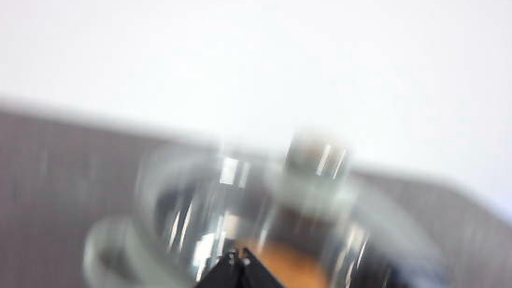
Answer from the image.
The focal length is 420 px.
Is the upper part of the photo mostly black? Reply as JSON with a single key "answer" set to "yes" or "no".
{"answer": "no"}
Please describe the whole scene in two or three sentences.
The photo is very blurred and shows a rounded, shiny object that looks like a glass lid with a knob, with a pale rim and a handle-like shape at the left. Something orange shows near the bottom, and a dark shape pokes in at the lower edge. Behind it is a dark grey-brown surface with a bright white area above.
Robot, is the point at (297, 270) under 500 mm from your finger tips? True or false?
true
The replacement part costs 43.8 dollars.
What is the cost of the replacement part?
The replacement part costs 43.8 dollars.
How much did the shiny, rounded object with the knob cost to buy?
I can't tell its price from the photo.
